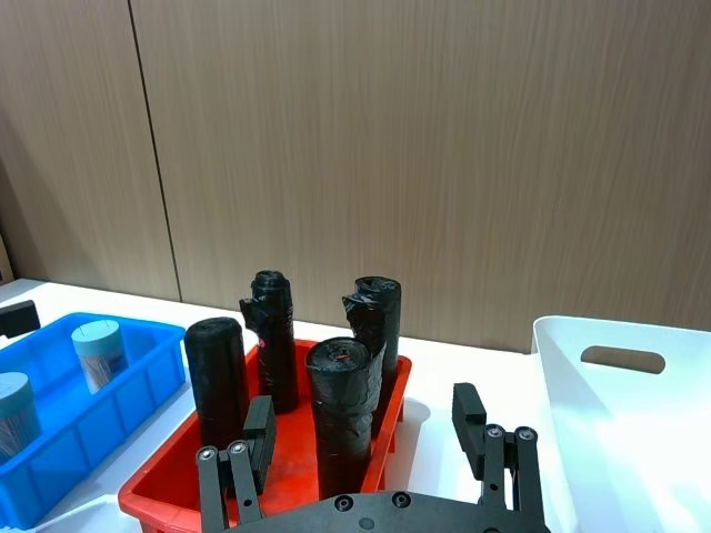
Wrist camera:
Operator: I'd like to know which is nearer the camera: the white box at (677,389) or the spot at pixel (352,29).
Robot: The white box at (677,389) is closer.
Operator: Kindly provide the distance between the spot at pixel (241,141) and the white box at (677,389).
Robot: Best guess: 60.5cm.
Operator: Is the camera closer to the spot at pixel (574,183) than to the spot at pixel (241,141)?
Robot: yep
Operator: Which object lies further away from the lens, the spot at pixel (462,204) or the blue box at (127,391)?
Robot: The spot at pixel (462,204) is more distant.
Operator: Q: distance between the blue box at (127,391) and the spot at pixel (352,29)?
Robot: Roughly 48.2cm in a straight line.
Operator: Which one is closer up, the spot at pixel (103,79) or the spot at pixel (174,473)?
Robot: Pretty sure it's the spot at pixel (174,473).
Operator: How far back from the lens is the spot at pixel (106,464)?
Robot: About 42.4cm.
